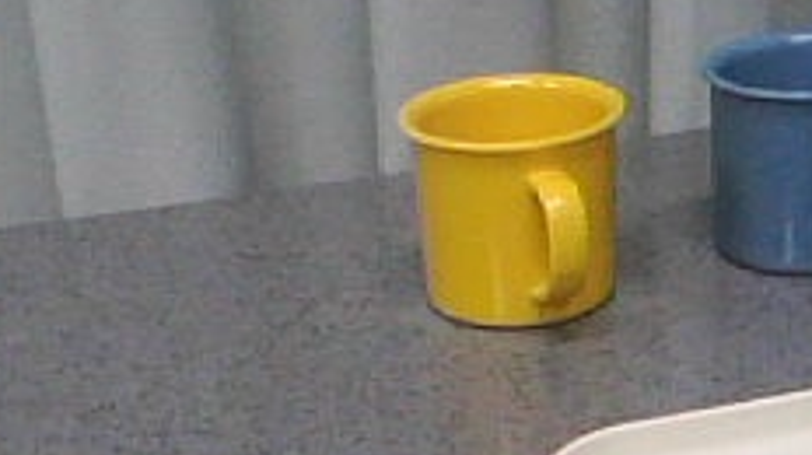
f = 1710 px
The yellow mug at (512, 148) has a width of 6.8 centimeters.
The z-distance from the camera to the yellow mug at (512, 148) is 55.9 centimeters.
